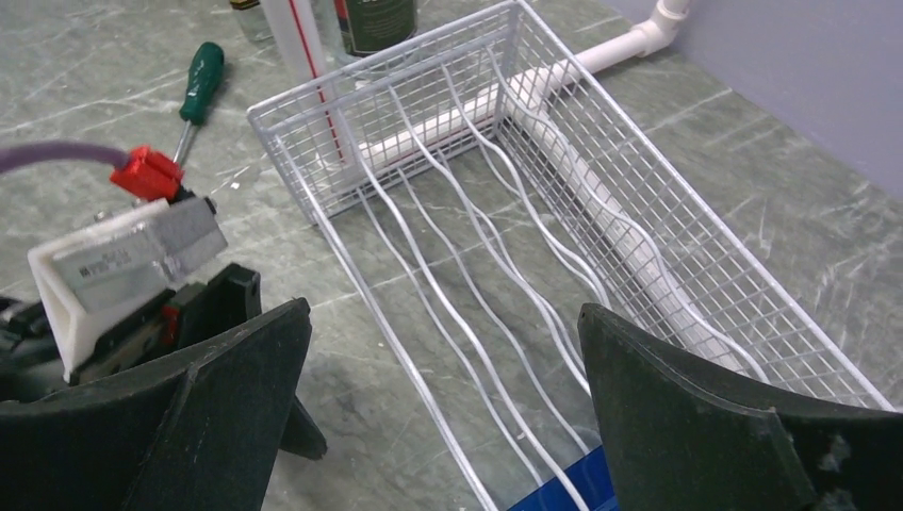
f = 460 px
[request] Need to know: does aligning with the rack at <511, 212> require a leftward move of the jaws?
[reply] Nope
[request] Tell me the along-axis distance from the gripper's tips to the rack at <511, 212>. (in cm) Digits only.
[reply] 22.0
